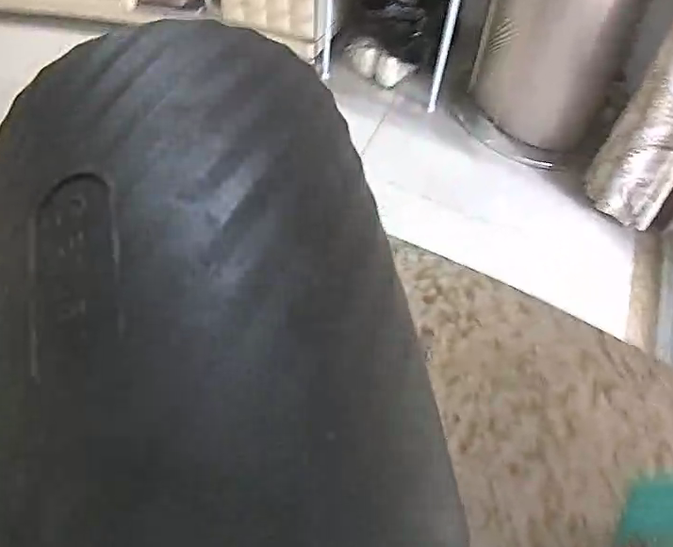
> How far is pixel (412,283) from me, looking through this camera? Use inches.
Around 14.4 inches
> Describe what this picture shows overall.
A large, dark, rounded object with slanted ridges fills much of the left side, close to the camera. Behind it are a brown mottled mat and a pale tiled floor. Along the top there is a shiny metallic cylinder, a white-legged stand and some other household items, and a bit of green shows in the lower right corner.
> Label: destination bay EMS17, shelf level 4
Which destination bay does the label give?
The label gives destination bay EMS17.
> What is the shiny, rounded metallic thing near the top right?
It looks like a metal bin or a similar cylindrical container standing on the floor.
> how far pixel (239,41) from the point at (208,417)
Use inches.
Around 3.1 inches
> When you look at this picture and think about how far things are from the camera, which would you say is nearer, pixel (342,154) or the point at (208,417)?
The point at (208,417)
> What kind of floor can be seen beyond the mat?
It is a pale, glossy tiled floor.
